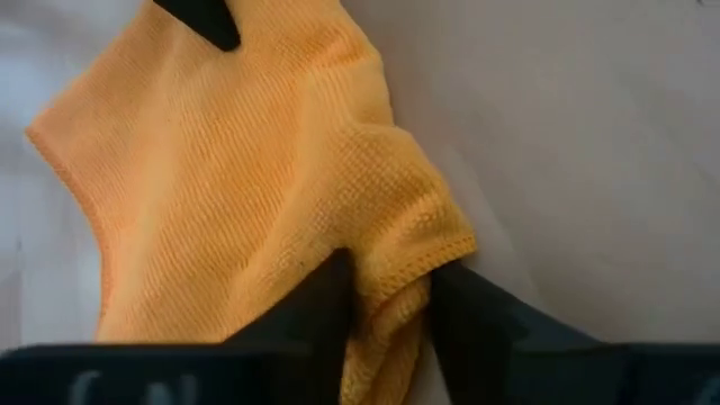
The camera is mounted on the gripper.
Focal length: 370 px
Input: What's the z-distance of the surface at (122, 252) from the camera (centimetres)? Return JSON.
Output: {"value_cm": 14.6}
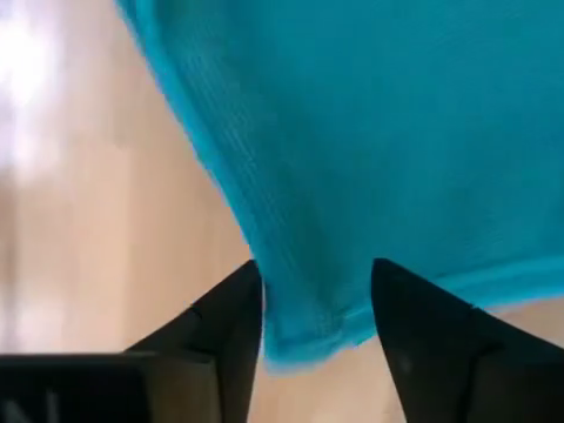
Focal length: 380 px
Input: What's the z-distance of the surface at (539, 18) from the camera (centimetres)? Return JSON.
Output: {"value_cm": 11.0}
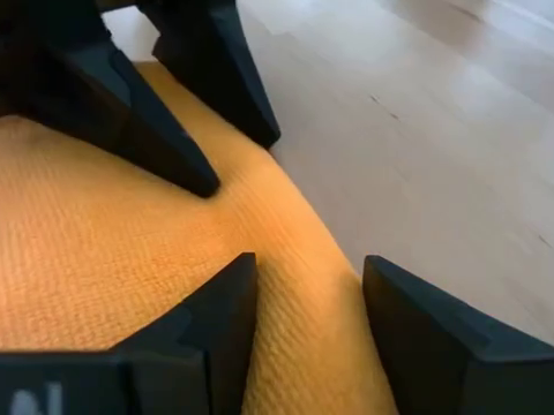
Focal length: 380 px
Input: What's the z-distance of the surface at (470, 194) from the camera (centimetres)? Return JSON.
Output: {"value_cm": 12.8}
